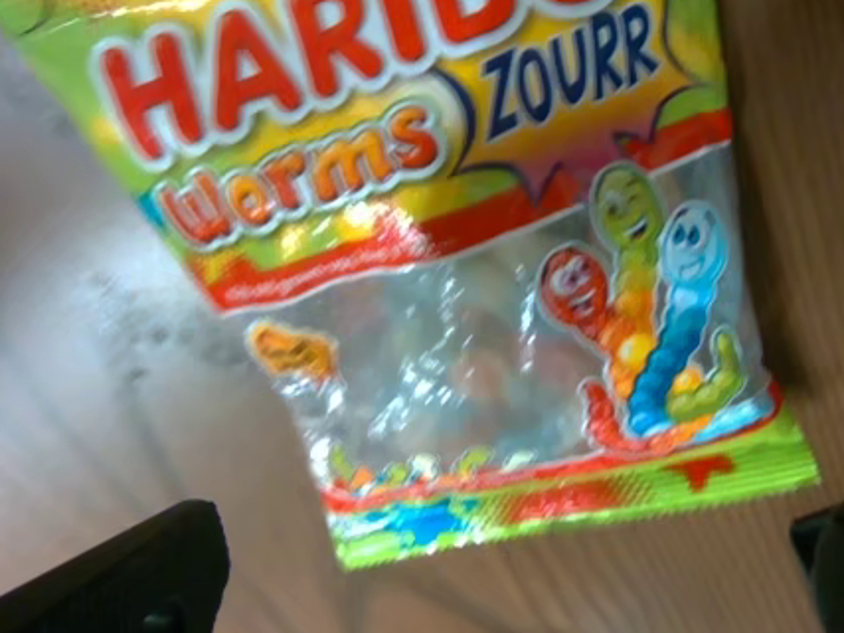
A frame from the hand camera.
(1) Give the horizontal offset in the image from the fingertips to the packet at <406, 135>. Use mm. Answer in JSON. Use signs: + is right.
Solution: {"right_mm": -21}
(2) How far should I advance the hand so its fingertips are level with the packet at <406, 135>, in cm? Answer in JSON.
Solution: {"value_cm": 5.7}
